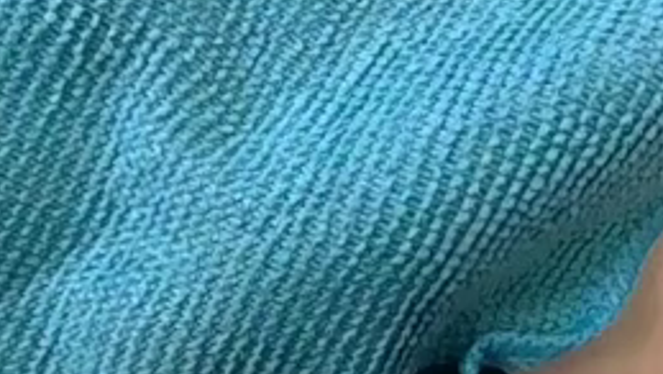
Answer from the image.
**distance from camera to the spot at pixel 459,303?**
Maybe 10.0 centimetres.

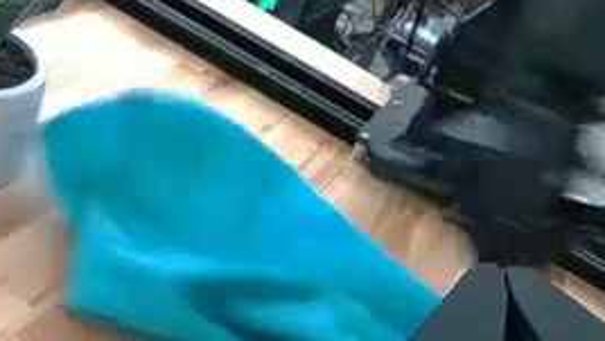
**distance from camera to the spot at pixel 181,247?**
Maybe 47.6 centimetres.

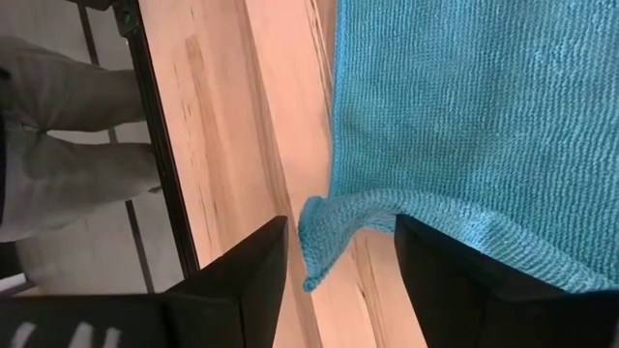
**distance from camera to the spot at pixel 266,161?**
Maybe 19.2 centimetres.

